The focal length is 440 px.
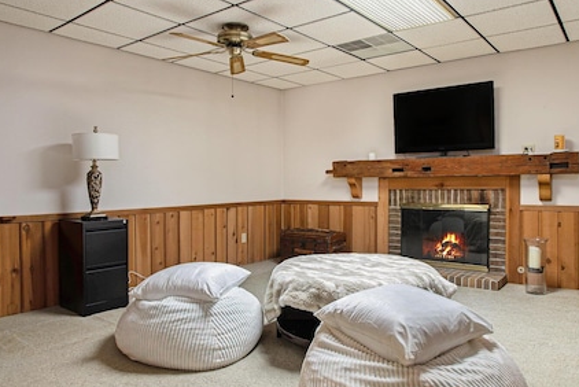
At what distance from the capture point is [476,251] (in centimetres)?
483

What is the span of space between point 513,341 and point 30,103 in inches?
171

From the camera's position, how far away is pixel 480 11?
3450 millimetres

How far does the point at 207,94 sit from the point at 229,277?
3.15 meters

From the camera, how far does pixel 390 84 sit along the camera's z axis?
5.46 m

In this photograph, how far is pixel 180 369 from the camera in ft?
8.86

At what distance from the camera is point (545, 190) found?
4.39 m

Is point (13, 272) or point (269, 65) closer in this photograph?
point (13, 272)

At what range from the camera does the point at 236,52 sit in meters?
3.88

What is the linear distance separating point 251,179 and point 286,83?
1399 mm

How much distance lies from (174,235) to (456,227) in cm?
319

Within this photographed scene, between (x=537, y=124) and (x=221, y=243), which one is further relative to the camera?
(x=221, y=243)

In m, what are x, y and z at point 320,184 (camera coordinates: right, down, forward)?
(0.44, -0.13, 6.20)

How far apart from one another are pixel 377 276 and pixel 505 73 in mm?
2955

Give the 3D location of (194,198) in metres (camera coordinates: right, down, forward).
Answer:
(-1.13, 0.05, 5.36)

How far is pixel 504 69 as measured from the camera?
15.2 ft

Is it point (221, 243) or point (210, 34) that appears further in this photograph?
point (221, 243)

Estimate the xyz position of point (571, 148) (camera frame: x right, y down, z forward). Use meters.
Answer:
(2.82, -0.45, 4.28)

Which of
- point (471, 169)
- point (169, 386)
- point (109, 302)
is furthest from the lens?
point (471, 169)

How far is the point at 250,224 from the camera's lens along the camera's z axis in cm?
603

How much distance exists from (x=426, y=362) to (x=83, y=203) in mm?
3657

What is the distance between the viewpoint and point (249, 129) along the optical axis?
6055 millimetres

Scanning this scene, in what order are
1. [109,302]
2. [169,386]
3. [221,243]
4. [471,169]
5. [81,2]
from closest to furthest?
[169,386], [81,2], [109,302], [471,169], [221,243]
